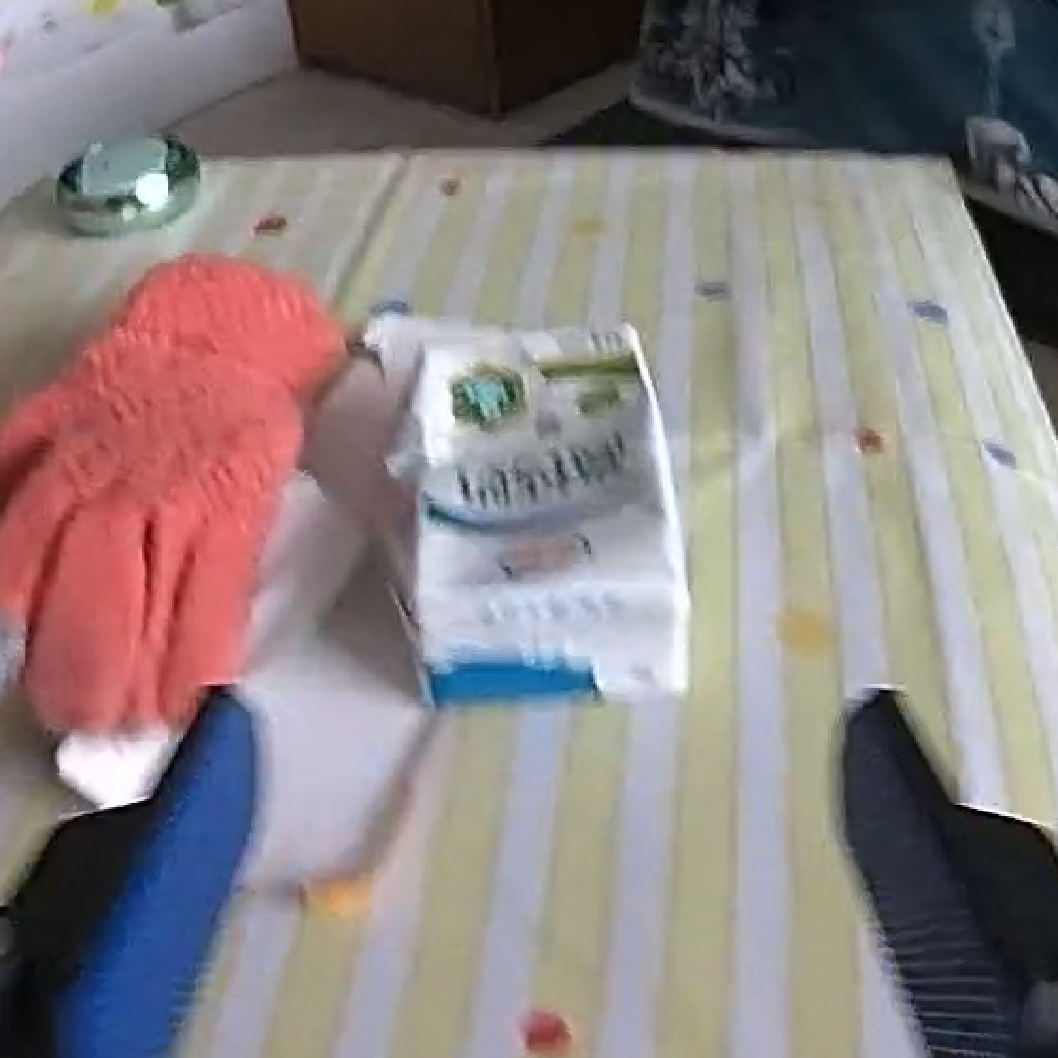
If the fingers spread to 0.1 meters, is the tissue pack too wide for them?
No.
The orange glove is where the tissue pack has to end up. Which way does it move, left or right?
Left.
